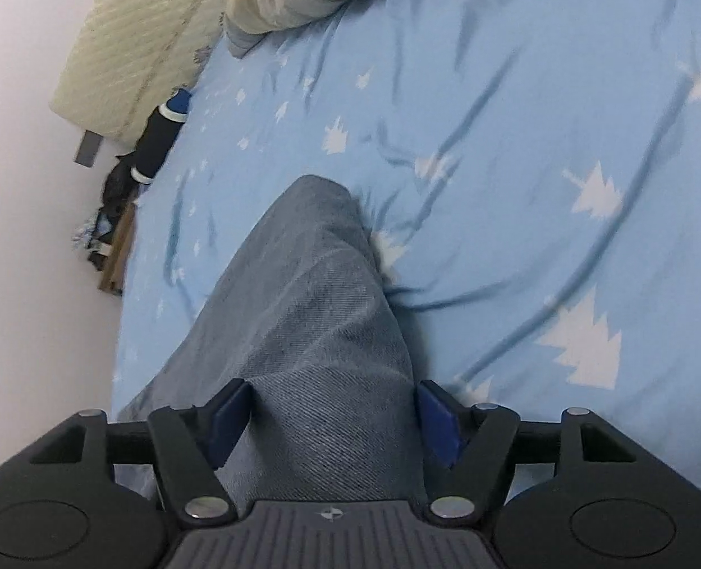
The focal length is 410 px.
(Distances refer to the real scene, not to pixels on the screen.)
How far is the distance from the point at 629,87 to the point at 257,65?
653 millimetres

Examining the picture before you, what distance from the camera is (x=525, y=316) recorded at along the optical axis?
0.163m

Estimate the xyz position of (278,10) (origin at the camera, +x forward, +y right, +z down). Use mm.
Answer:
(404, -79, -314)

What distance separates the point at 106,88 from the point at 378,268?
1524mm

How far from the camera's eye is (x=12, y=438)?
2.766 feet

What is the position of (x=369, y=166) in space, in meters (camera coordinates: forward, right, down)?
(0.283, 0.013, -0.081)

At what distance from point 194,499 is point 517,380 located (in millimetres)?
136

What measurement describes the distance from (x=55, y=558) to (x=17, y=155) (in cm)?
197.9

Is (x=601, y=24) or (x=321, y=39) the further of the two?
(x=321, y=39)

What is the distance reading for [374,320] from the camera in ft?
0.502

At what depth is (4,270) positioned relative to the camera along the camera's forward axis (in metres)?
1.147

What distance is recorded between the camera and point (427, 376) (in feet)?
0.635

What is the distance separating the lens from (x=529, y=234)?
0.170 m

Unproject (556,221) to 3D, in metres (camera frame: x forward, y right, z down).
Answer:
(0.161, 0.087, -0.027)

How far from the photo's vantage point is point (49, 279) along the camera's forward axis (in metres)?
1.290

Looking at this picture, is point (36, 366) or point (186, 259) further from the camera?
point (36, 366)

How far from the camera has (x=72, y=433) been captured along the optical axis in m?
0.073

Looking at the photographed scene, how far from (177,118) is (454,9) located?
1.130m

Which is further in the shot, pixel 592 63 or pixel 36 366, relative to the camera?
pixel 36 366

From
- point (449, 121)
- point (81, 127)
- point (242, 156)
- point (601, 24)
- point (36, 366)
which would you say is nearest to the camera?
point (601, 24)

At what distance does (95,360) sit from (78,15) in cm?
126.6

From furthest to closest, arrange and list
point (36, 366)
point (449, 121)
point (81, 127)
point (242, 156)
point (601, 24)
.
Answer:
point (81, 127) → point (36, 366) → point (242, 156) → point (449, 121) → point (601, 24)

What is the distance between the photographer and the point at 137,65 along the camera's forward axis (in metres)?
1.215
